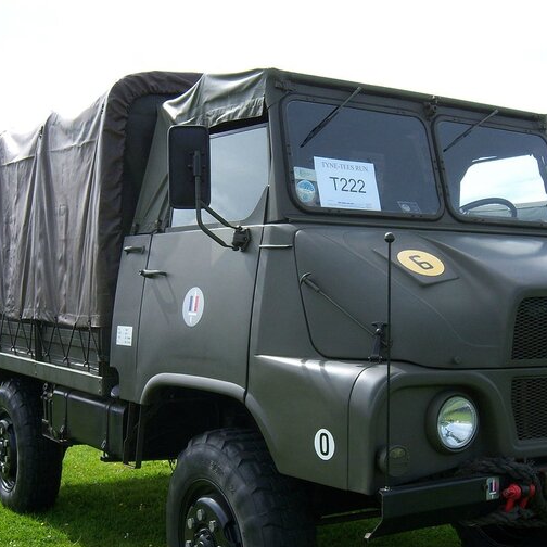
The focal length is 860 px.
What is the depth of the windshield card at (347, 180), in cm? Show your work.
Edges: (316, 183), (377, 183)
Actual span ≈ 30.6 cm
Apparent span = 377 − 316 = 61 px
Distance = focal length × actual span / apparent span = 860 × 30.6 / 61 = 431.4 cm
